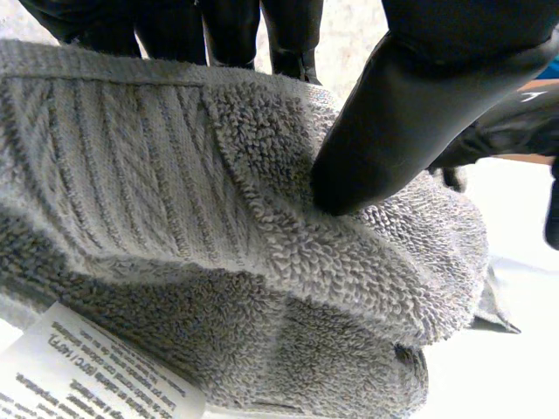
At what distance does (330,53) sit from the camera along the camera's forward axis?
817mm

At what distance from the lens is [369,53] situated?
2.876 ft

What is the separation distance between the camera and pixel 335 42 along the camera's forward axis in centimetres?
81.6

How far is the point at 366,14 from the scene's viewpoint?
0.835 meters
